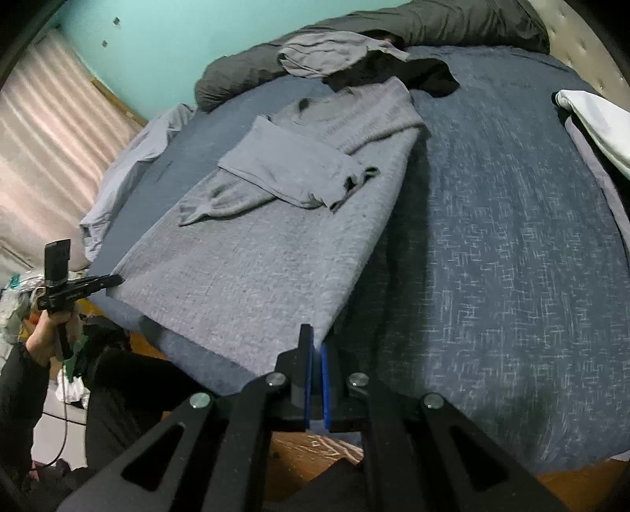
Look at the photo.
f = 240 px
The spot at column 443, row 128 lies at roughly 32.4 centimeters from the camera.
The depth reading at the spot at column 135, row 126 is 137.0 centimeters.
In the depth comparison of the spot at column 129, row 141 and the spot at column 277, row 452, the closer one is the spot at column 277, row 452.
